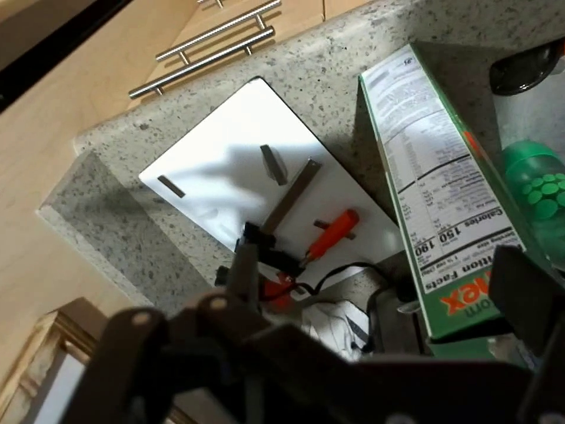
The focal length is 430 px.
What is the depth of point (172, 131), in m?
0.477
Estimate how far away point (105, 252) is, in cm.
45.9
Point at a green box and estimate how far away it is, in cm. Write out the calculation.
Location: (457, 211)
Opposite edges: (397, 213), (504, 185)
Size in the image = sqrt((504 - 397)^2 + (213 - 185)^2) = 111 px
Real size ≈ 6.0 cm
Depth = focal length * real size / size in the image = 430 * 6.0 / 111 = 23.2 cm
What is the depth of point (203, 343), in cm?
11.2
